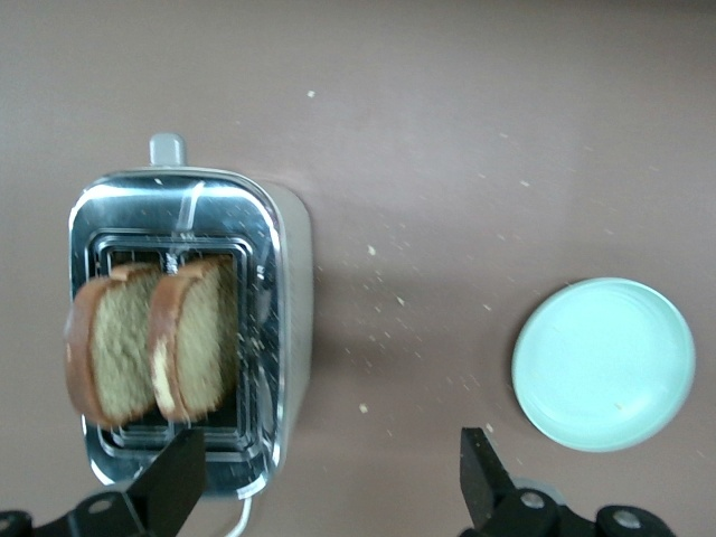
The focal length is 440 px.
Query: If the camera were rotated 180 degrees about its viewing axis, would the toaster appear to the right of the gripper?
Result: yes
Query: If this photo were flipped top-to-bottom, on which side would the toaster appear, left or right?
Result: left
